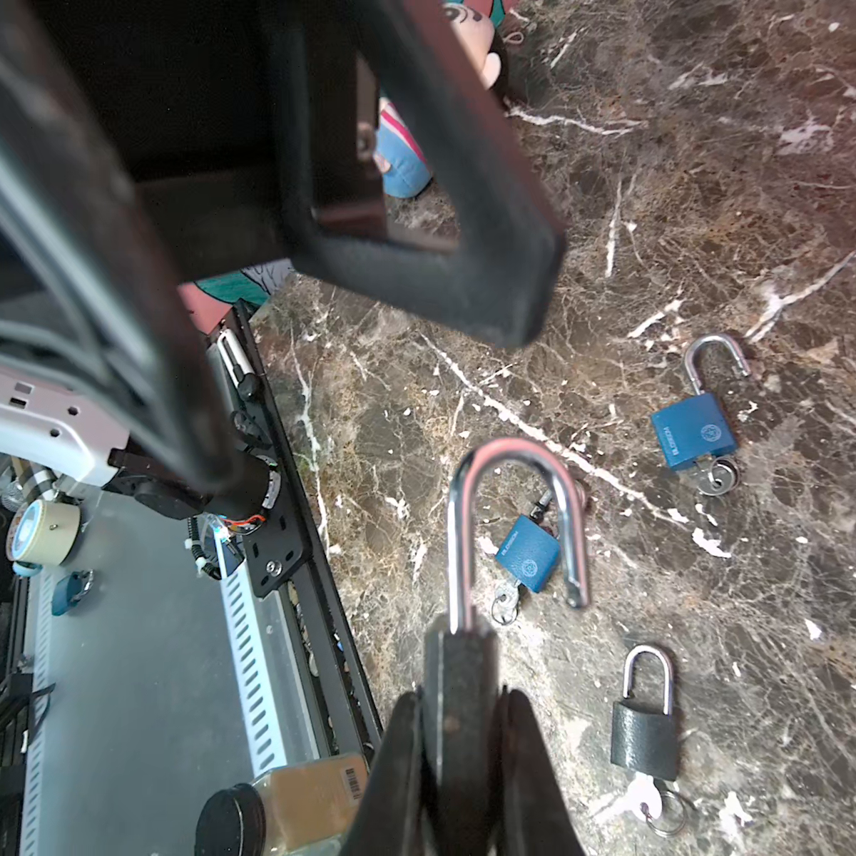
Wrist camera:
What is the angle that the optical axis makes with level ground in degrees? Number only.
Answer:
48
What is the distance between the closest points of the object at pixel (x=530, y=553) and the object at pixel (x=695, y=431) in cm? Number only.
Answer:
8.0
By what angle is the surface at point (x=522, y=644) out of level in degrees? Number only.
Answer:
0
